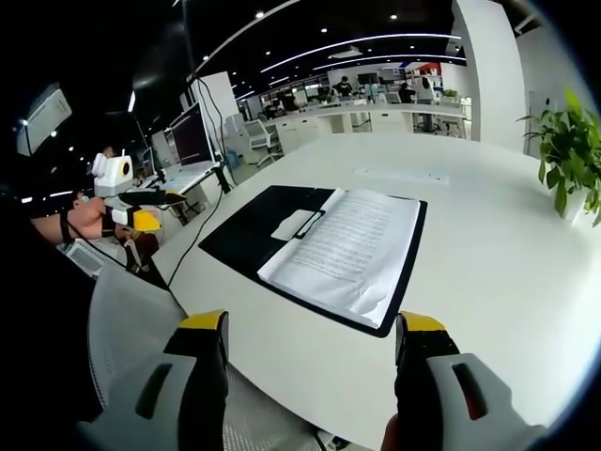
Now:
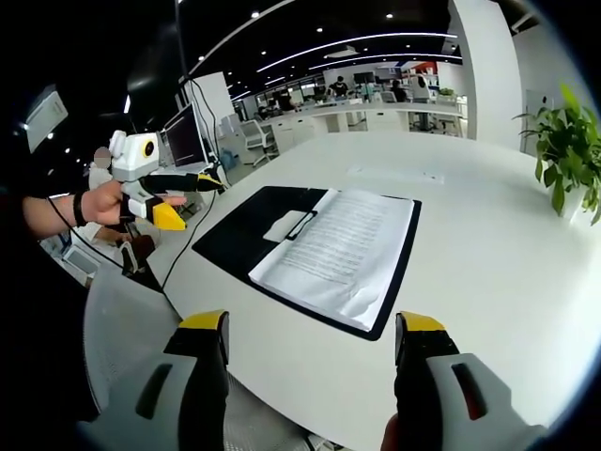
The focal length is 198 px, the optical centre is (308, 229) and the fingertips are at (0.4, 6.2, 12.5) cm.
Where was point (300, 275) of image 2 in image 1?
[310, 273]
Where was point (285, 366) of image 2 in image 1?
[293, 363]
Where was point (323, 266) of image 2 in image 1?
[332, 264]
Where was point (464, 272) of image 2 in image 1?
[468, 271]
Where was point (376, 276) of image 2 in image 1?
[384, 274]
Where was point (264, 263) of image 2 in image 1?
[273, 261]
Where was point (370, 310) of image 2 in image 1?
[379, 307]
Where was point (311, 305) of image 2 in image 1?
[320, 303]
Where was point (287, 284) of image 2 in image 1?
[297, 281]
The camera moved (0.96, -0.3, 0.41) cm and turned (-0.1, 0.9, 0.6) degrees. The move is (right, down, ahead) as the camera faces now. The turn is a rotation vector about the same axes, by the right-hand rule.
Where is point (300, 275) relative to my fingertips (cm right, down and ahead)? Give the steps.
Same point in image 1: (310, 273)
Lens distortion: small
Corrected for the turn = (310, 273) rotated by (0.1, -0.9, -0.6) degrees = (307, 273)
Parallax in x = 307 - 300 = 7 px, too small to triangulate
Estimated depth ~ 29.6 cm
Right of the camera ~ -1.1 cm
Down from the camera ~ 7.0 cm
From the fingertips = (right, down, depth) - fingertips = (-1.1, 7.0, 29.6) - (0.4, 6.2, 12.5) = (-1.5, 0.8, 17.1) cm
Between the fingers? no
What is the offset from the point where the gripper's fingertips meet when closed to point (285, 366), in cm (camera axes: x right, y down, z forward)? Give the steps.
Same point in image 1: (293, 363)
Lens distortion: too large to triangulate
Estimated depth ~ 19.9 cm
Right of the camera ~ -2.7 cm
Down from the camera ~ 16.8 cm
From the fingertips = (right, down, depth) - fingertips = (-2.7, 16.8, 19.9) - (0.4, 6.2, 12.5) = (-3.1, 10.6, 7.4) cm
Between the fingers? no
